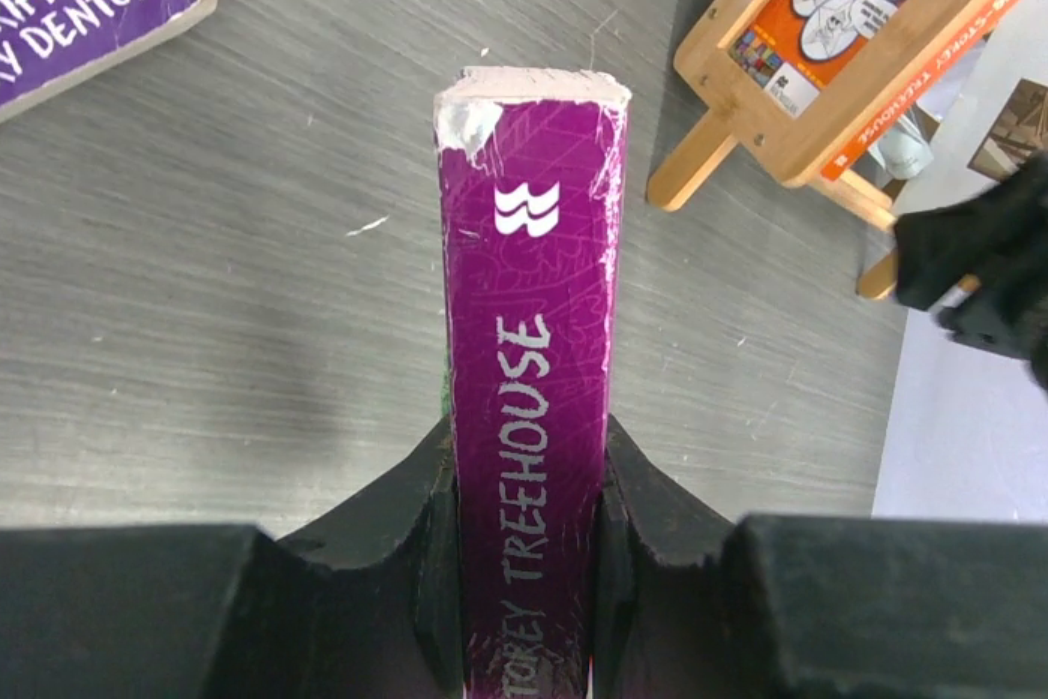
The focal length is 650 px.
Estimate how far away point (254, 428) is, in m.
0.299
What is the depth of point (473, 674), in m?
0.110
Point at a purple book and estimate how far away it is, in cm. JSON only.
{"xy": [531, 122], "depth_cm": 7.5}
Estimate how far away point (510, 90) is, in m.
0.077
